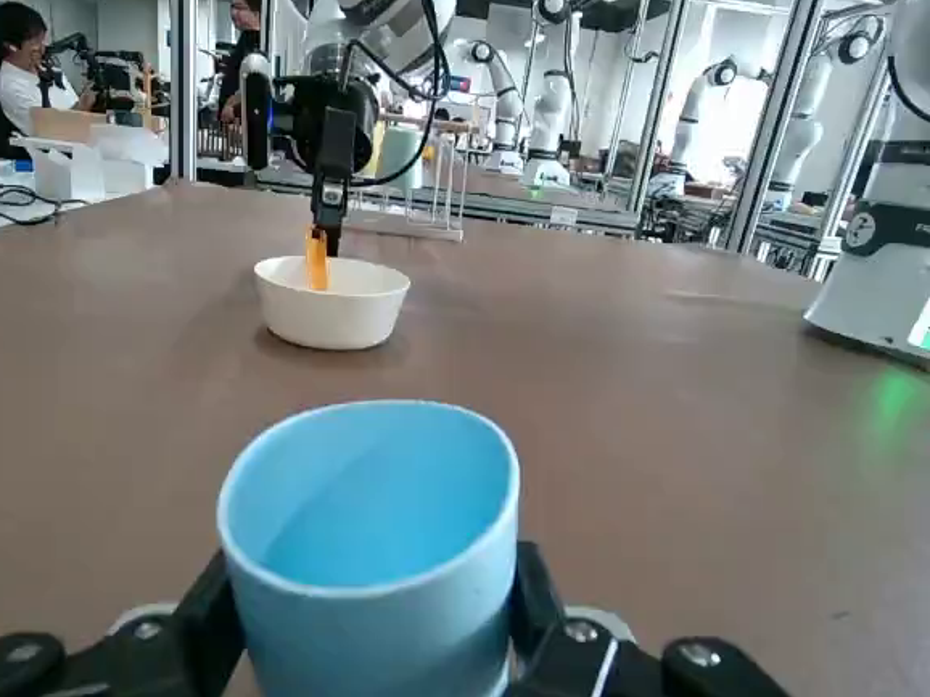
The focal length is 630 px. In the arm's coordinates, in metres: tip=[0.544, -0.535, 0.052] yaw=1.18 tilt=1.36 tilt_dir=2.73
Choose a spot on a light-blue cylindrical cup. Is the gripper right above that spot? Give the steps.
Light-blue cylindrical cup: pixel (370, 514)
Going straight down, the gripper lands at: (382, 586)
Offset right in the picture ≈ -0.004 m
Offset up in the picture ≈ 0.008 m
Picture right, in the arm's axes = (cos(yaw), sin(yaw)) = (cos(1.18), sin(1.18)) = (0.381, 0.925)
Picture up, in the arm's axes = (-sin(yaw), cos(yaw)) = (-0.925, 0.381)
Move = offset right · picture right + offset up · picture up = -0.004 · (0.381, 0.925) + 0.008 · (-0.925, 0.381) = (-0.009, -0.001) m
Goal = tip + move = (0.544, -0.535) + (-0.009, -0.001) = (0.535, -0.536) m
Length of the move = √((-0.009)² + (-0.001)²) = 0.009 m
Lined up (within 0.02 m)? 0.009 < 0.02, so yes
